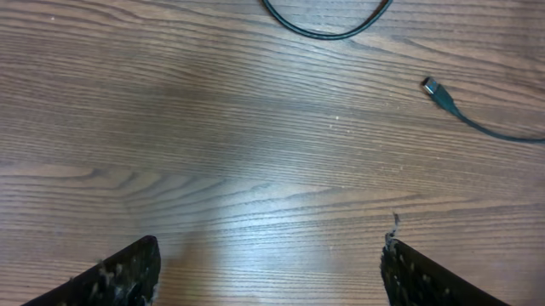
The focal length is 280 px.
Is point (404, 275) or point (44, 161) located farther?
point (44, 161)

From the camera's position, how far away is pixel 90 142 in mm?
277

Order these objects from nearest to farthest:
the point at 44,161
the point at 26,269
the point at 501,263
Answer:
the point at 44,161 → the point at 26,269 → the point at 501,263

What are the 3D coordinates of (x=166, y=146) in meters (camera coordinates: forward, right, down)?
(0.284, -0.110, -0.007)

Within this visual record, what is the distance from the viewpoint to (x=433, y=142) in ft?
1.00

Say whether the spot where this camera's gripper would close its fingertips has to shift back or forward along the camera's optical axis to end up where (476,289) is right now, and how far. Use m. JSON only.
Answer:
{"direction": "back", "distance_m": 0.034}

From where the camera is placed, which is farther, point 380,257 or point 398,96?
point 380,257

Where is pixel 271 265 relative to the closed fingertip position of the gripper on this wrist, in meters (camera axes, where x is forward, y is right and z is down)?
(0.249, -0.002, 0.107)

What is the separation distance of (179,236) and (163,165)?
0.295 feet

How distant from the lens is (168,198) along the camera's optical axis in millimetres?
303

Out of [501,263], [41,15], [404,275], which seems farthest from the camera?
[501,263]

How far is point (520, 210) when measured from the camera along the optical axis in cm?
34.3

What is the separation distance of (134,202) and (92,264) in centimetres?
10.3

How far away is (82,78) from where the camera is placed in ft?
0.84

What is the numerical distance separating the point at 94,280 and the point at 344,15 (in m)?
0.27

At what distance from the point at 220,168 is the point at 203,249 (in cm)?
10.7

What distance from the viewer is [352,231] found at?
336 mm

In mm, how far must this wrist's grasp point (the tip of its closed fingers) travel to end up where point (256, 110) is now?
199

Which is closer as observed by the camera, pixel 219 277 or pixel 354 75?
pixel 354 75

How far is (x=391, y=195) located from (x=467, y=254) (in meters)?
0.15

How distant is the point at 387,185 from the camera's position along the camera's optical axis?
0.32m

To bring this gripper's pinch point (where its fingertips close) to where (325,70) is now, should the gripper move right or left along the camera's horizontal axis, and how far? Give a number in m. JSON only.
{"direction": "right", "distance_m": 0.052}

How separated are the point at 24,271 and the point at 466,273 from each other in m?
0.56

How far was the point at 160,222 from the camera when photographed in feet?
1.03

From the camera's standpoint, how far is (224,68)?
263 mm

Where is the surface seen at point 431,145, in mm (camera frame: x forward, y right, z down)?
(305, 175, -8)

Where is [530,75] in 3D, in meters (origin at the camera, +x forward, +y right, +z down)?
(0.286, 0.268, -0.082)
